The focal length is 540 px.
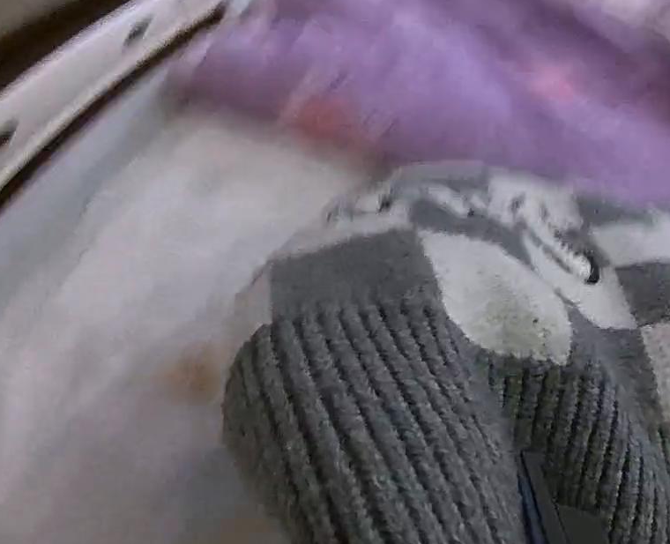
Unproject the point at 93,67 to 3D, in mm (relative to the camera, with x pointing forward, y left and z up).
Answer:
(1320, 688, 569)

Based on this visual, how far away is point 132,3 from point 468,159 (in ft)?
4.417

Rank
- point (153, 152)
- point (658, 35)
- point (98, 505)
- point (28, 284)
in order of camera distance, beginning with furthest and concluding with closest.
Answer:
point (658, 35) > point (153, 152) > point (28, 284) > point (98, 505)

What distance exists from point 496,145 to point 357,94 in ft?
0.485

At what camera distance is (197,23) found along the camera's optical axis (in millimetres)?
1795

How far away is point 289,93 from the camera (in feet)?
1.760

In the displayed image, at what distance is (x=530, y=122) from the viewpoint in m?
0.521

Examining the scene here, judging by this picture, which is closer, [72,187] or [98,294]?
[98,294]

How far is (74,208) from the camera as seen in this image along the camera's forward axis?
1.452 feet

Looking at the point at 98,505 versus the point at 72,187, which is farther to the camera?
the point at 72,187

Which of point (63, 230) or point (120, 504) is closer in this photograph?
point (120, 504)

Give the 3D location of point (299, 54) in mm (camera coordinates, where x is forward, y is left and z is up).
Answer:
(546, 46, 231)

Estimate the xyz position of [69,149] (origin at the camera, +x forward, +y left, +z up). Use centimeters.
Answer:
(49.8, 27.6, 12.9)

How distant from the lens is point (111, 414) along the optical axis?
12.73 inches

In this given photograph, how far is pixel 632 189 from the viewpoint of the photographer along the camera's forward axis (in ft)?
1.601

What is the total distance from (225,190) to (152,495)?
0.277 m

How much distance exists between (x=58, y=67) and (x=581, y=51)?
3.898 feet

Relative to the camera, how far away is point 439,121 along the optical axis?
0.516 metres

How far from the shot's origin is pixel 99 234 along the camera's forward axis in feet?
1.395

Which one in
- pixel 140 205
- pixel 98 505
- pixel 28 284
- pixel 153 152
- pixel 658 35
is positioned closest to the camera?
pixel 98 505

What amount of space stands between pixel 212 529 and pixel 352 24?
1.737ft

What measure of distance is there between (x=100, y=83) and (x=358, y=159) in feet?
3.868

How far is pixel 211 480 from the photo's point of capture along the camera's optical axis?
0.993 feet
